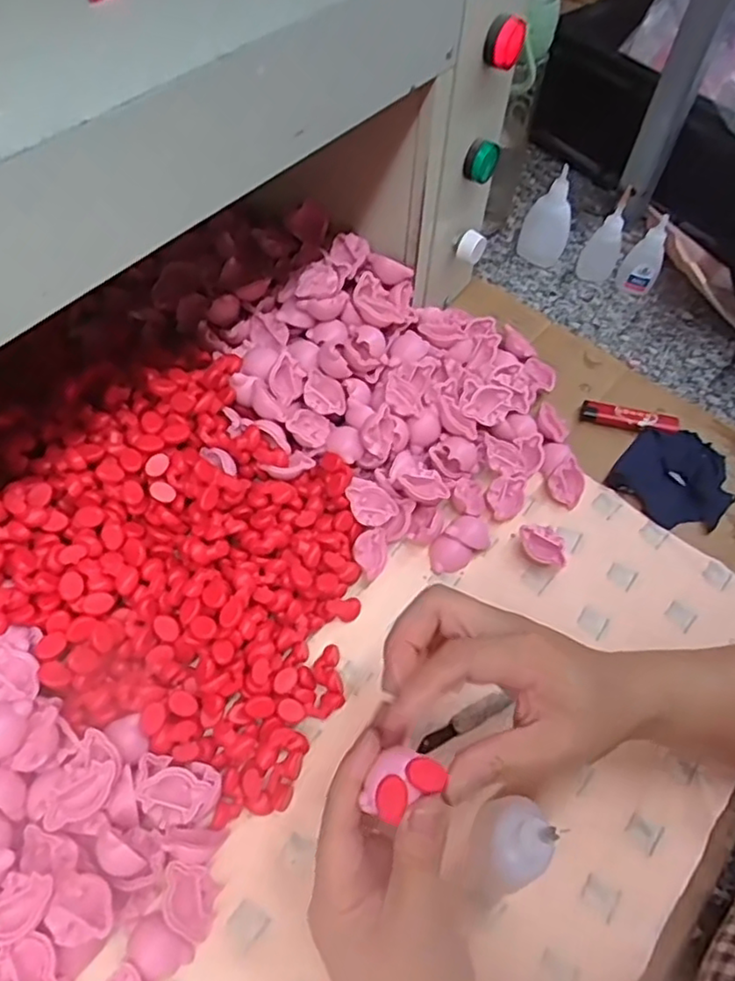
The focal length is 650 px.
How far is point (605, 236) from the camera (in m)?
0.602
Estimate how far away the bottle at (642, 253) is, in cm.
61.1
